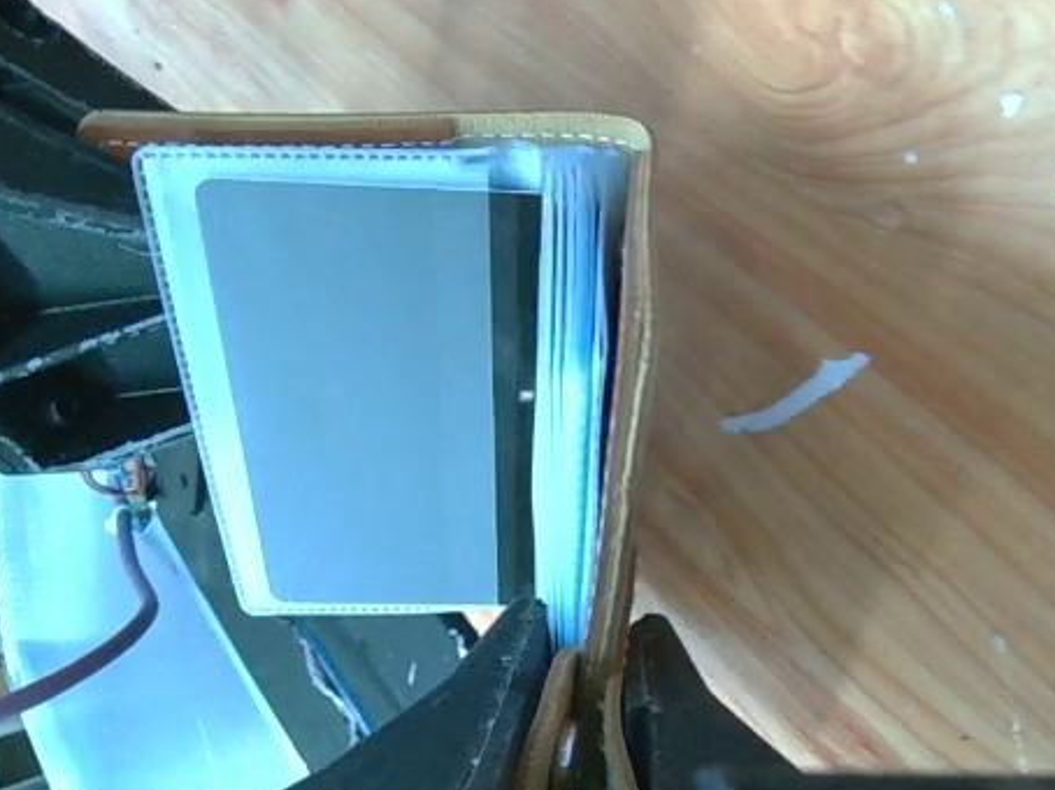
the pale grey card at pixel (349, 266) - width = 4.3 centimeters
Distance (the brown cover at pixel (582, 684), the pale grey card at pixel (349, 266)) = 7.7 centimeters
